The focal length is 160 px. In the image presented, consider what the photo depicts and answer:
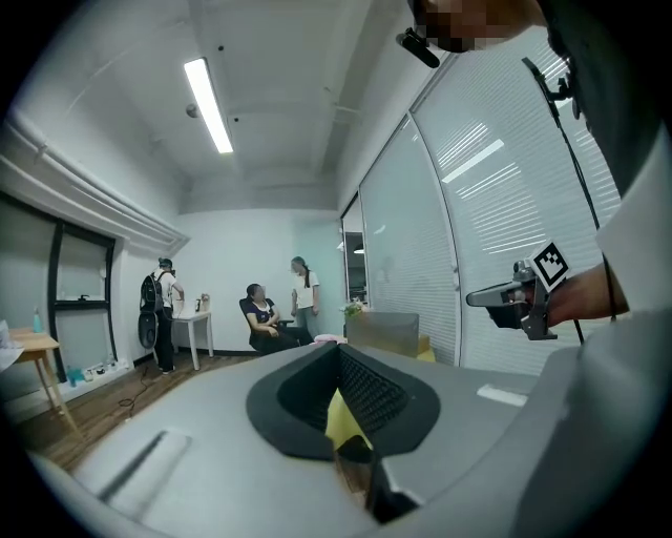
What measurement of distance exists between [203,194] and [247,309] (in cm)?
256.3

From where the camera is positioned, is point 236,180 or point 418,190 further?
point 236,180

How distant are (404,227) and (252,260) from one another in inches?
93.68

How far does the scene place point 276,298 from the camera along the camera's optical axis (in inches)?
99.44

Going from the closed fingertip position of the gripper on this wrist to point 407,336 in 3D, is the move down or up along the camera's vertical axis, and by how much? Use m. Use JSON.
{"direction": "down", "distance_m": 0.311}

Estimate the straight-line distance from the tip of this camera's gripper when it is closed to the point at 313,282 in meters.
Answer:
2.301

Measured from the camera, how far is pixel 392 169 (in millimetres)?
1276

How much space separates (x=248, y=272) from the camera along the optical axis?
2493mm

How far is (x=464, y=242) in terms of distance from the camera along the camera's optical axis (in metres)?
0.702

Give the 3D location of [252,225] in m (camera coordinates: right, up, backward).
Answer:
(-1.454, 0.720, -2.600)

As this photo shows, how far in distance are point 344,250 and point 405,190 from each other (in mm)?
1753

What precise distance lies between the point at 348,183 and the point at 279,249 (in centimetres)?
158.8

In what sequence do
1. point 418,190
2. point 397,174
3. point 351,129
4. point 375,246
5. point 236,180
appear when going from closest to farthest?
1. point 418,190
2. point 397,174
3. point 375,246
4. point 351,129
5. point 236,180

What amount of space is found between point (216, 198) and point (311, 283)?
8.228ft

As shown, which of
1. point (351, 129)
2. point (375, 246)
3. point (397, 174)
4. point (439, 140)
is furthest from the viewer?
point (351, 129)

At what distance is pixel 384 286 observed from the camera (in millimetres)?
1486

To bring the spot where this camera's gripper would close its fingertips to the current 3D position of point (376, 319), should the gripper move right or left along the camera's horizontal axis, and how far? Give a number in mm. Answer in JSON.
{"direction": "right", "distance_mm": 256}

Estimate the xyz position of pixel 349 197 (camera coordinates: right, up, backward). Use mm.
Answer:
(232, 1080, -2367)

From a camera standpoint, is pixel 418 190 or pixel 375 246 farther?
pixel 375 246

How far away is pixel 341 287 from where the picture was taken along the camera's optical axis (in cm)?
273.8

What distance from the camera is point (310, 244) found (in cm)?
273.9

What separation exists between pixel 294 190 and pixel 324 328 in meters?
2.619

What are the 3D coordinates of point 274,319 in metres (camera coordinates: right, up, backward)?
(-0.818, -0.743, -2.038)

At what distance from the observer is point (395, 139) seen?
116.2 cm

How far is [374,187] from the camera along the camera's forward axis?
5.316 feet

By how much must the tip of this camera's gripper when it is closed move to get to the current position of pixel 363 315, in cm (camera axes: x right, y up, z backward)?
(18.4, -27.3, -88.9)
